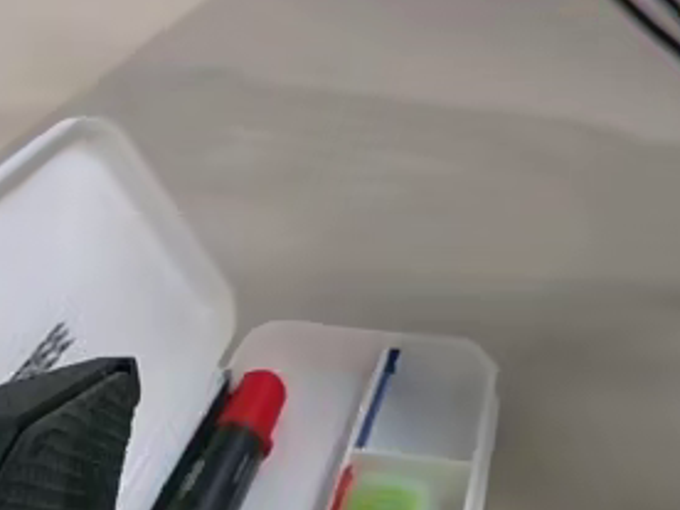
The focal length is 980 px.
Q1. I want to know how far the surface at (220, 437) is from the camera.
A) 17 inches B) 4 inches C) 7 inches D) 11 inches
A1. D)

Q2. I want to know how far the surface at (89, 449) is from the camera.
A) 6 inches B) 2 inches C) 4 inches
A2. C)

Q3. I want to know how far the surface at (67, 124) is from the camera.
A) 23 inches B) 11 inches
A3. B)

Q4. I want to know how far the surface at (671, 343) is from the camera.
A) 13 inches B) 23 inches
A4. A)

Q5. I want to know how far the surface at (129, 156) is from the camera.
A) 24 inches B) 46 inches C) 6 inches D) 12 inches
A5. D)

